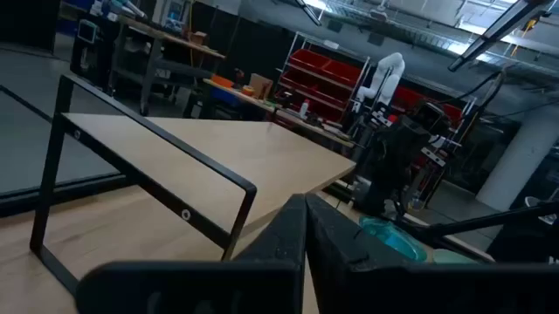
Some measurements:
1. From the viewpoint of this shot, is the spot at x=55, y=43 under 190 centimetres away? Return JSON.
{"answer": false}
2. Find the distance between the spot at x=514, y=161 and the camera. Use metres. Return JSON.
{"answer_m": 4.01}
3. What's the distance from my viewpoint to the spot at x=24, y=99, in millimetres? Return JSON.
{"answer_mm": 2532}
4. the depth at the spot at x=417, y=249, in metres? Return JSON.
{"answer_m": 0.61}
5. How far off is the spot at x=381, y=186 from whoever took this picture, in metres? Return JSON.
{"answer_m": 0.73}
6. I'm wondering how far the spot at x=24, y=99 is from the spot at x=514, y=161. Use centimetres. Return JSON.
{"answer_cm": 588}
